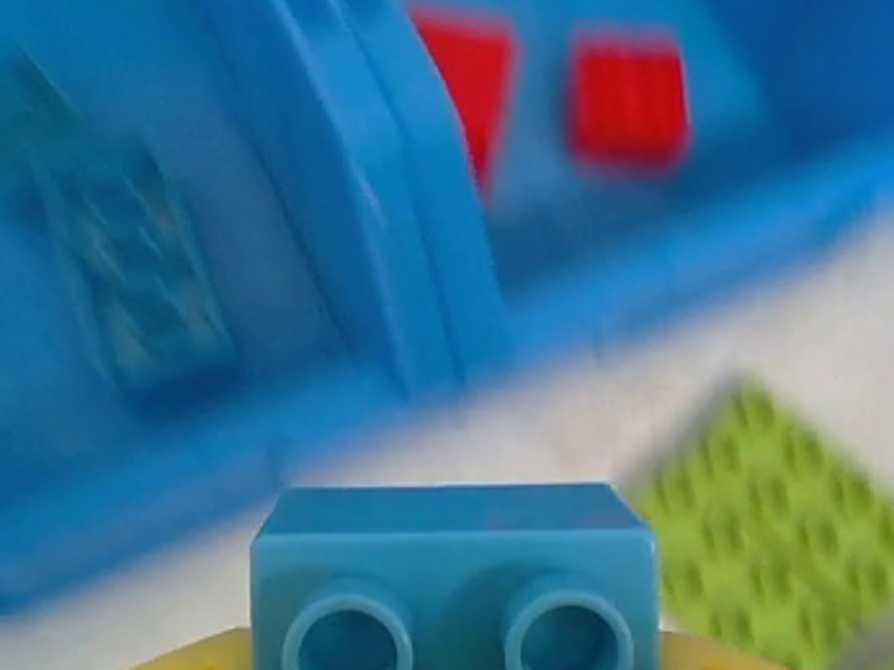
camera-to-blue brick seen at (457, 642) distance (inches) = 2.9
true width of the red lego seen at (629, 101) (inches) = 1.3
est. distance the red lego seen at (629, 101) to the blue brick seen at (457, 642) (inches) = 9.3
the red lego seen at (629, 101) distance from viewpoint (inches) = 11.4
